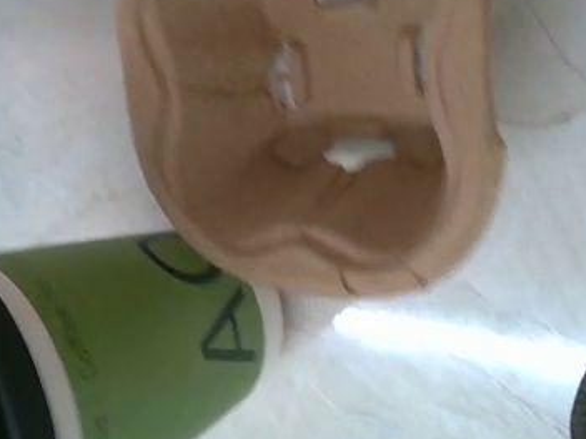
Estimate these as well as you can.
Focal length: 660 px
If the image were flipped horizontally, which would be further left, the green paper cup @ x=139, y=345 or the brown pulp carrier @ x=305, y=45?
The brown pulp carrier
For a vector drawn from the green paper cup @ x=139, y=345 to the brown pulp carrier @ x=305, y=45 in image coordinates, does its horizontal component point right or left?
Right
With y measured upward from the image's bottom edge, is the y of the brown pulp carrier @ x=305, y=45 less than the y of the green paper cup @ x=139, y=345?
No
